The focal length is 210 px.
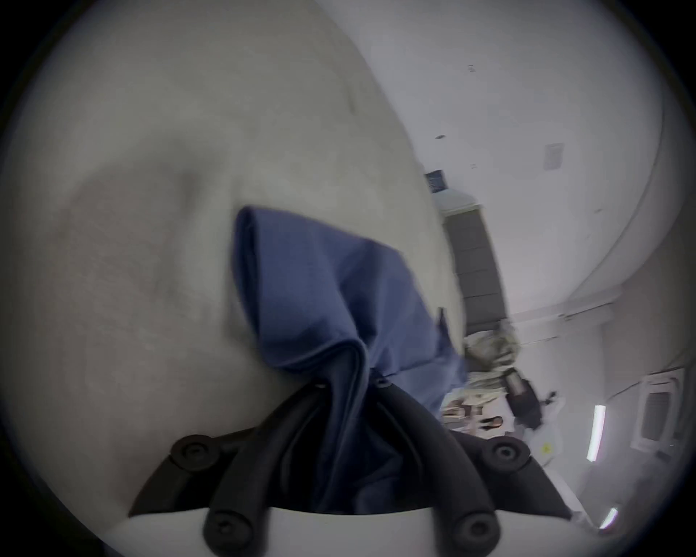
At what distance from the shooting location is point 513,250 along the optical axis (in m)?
1.696

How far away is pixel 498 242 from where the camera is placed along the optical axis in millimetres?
1630

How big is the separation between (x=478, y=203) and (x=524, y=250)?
1.014 metres

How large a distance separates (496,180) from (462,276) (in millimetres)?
723

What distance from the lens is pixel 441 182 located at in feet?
3.812

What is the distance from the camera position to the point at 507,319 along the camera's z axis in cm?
83.6

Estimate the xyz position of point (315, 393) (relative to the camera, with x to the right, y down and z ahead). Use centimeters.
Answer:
(-1.4, 4.9, 7.9)

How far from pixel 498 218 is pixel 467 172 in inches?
23.21

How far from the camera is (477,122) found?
0.740 metres

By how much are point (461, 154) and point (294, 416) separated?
1.360m

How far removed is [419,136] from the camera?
899mm

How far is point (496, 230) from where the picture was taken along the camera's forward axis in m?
1.486

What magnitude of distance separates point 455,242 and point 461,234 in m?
0.075

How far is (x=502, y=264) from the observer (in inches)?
77.26

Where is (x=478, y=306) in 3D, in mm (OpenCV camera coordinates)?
(694, 149, 961)

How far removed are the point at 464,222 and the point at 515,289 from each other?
2304 millimetres

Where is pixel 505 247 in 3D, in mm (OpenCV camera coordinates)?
(1576, -321, 1668)

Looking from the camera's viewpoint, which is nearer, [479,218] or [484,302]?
[484,302]

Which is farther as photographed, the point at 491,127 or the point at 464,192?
the point at 464,192

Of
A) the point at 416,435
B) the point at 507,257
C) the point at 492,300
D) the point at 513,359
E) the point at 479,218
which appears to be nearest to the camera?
the point at 416,435

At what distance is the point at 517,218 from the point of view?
4.252 ft

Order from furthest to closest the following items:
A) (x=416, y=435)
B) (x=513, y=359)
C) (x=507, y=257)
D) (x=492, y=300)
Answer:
(x=507, y=257) → (x=492, y=300) → (x=513, y=359) → (x=416, y=435)

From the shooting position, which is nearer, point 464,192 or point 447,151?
point 447,151
